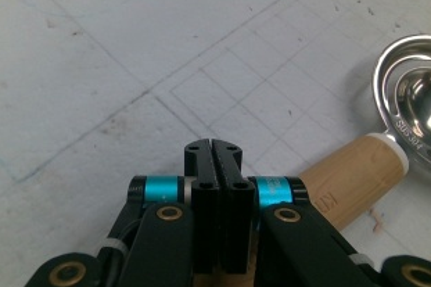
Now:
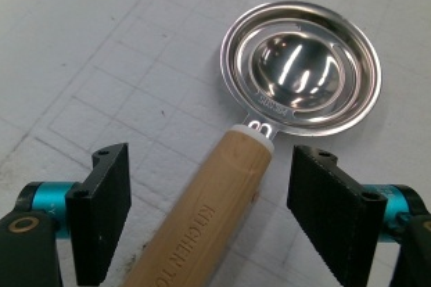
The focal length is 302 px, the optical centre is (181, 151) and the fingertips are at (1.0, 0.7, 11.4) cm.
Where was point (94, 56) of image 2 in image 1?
[227, 37]
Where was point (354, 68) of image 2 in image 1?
out of view
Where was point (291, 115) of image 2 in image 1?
[425, 152]
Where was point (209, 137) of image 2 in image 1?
[334, 151]
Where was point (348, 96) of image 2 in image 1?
out of view
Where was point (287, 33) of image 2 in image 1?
out of view
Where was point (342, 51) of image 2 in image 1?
out of view
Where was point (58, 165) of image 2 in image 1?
[175, 131]
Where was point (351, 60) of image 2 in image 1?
out of view
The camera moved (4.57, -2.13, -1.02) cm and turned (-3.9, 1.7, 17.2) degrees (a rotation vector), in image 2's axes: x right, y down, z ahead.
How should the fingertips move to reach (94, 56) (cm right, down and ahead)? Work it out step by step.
In image 1: (227, 37)
Lens distortion: small
With the camera's turn undone = (227, 37) rotated by (3.9, -1.7, -17.2) degrees = (179, 6)
Disparity in x = 179 − 94 = 85 px
Pixels from centre = 179 − 181 = -2 px
Depth = (focal length × move right − pixels from centre × move ahead) / disparity = (302 × 4.57 − (-2) × (-1.02)) / 85 = (1380.14 − 2.04) / 85 = 1378.1 / 85 = 16.2 cm
Right of the camera = (x − centre x) × depth / focal length = (94 − 181) × 16.2 / 302 = -4.7 cm
Down from the camera = (y − centre y) × depth / focal length = (56 − 151) × 16.2 / 302 = -5.1 cm
From the fingertips = (right, down, depth) − fingertips = (-4.7, -5.1, 16.2) − (1.0, 0.7, 11.4) = (-5.7, -5.8, 4.8) cm
Between the fingers? no
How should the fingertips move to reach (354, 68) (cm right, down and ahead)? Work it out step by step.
In image 1: out of view, so can't triangulate
Depth ≈ 14.6 cm
Right of the camera = (x − centre x) × depth / focal length = (354 − 181) × 14.6 / 302 = 8.4 cm
Down from the camera = (y − centre y) × depth / focal length = (68 − 151) × 14.6 / 302 = -4.0 cm
From the fingertips = (right, down, depth) − fingertips = (8.4, -4.0, 14.6) − (1.0, 0.7, 11.4) = (7.4, -4.7, 3.2) cm
Between the fingers? no
